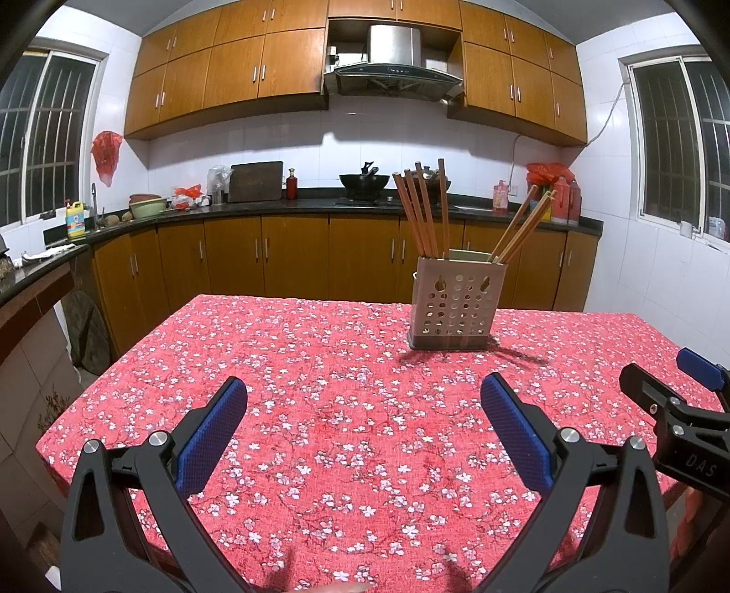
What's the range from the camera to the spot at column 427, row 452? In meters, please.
About 0.239 meters from the camera.
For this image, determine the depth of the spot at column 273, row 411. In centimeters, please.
About 28.3 centimeters.
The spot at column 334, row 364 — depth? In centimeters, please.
Close to 37.7 centimeters.
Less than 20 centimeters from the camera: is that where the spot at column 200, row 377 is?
No.
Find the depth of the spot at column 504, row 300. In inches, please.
Around 66.2 inches.
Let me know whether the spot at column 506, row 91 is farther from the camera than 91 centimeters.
Yes.
